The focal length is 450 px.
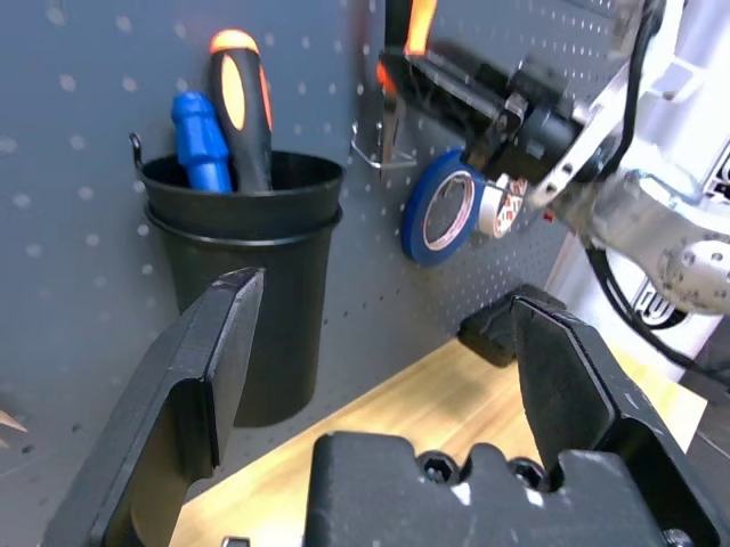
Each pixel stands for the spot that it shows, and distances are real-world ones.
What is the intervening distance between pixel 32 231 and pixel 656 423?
0.24 m

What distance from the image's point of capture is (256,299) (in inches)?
4.54

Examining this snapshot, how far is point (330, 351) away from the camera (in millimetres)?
417

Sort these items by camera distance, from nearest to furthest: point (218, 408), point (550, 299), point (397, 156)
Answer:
point (218, 408), point (397, 156), point (550, 299)

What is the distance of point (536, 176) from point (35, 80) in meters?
0.26

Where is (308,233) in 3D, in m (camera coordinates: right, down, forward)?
(-0.021, -0.018, 0.183)

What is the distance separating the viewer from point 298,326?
0.663ft

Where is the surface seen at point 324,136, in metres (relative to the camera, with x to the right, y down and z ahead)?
(-0.023, -0.095, 0.298)

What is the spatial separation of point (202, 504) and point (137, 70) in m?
0.35

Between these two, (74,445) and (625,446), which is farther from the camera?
(74,445)

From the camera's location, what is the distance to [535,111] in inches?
10.15

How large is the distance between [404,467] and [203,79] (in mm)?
226

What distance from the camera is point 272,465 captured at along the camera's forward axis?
424 mm

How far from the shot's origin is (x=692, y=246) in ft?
0.85

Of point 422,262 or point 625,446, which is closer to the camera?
point 625,446

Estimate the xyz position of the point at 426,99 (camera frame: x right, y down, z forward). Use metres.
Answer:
(0.042, -0.112, 0.277)

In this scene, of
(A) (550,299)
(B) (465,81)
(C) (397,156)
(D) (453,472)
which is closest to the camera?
(D) (453,472)

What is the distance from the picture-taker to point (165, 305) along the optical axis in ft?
0.90

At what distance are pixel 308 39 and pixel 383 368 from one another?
35.6 centimetres

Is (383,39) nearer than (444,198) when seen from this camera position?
Yes

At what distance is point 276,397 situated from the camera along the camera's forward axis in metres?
0.21

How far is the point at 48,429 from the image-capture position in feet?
0.83

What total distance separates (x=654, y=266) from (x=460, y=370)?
0.33m
